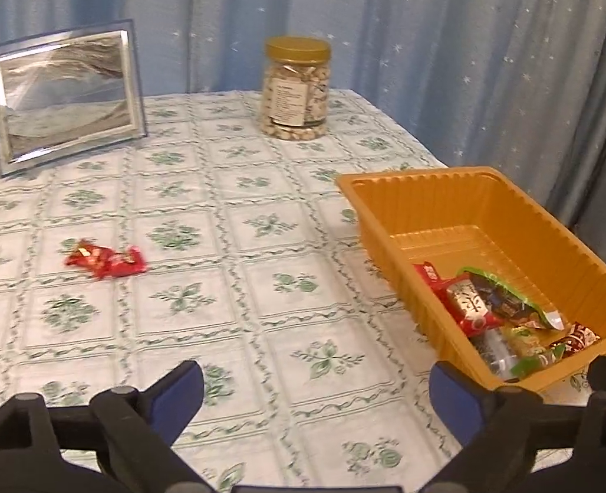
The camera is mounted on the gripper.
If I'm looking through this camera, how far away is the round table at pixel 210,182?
Roughly 51.3 cm from the viewpoint.
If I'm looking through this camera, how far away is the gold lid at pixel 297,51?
Roughly 56.4 cm from the viewpoint.
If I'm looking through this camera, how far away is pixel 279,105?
Roughly 60.4 cm from the viewpoint.
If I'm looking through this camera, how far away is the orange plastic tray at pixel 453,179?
Roughly 46.7 cm from the viewpoint.
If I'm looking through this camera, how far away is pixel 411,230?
Roughly 47.0 cm from the viewpoint.
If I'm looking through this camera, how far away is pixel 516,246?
Roughly 44.5 cm from the viewpoint.
